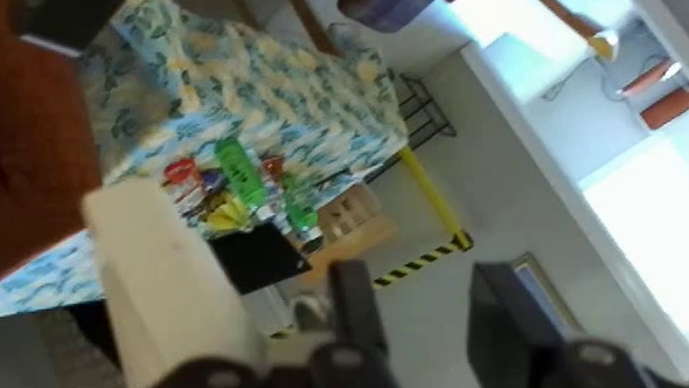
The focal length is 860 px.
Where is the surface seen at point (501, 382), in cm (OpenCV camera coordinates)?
(2.7, 3.3, 15.3)

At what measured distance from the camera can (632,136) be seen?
5337 mm

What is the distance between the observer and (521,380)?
14.0cm

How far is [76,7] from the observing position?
0.38m

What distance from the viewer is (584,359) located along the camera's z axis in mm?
129

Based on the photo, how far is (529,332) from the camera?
14.0 cm

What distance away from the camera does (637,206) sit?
208.15 inches

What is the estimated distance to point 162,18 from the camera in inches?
77.16

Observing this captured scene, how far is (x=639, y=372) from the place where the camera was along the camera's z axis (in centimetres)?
12.8

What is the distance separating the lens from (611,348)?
0.433ft
